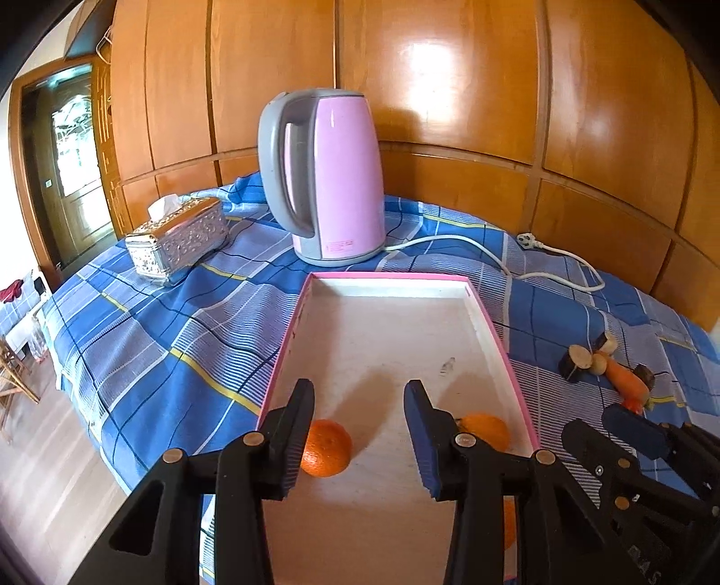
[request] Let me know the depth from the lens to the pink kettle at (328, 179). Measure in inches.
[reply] 12.2
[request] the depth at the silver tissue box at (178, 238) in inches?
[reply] 14.3
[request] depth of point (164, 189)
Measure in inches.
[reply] 29.2
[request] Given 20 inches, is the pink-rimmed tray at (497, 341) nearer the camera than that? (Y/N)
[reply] Y
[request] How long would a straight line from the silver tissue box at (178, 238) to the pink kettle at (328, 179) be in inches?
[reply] 10.3
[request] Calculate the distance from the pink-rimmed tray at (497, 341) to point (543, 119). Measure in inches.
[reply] 16.8
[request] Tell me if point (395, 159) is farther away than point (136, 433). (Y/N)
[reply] Y
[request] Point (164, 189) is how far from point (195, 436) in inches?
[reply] 37.9
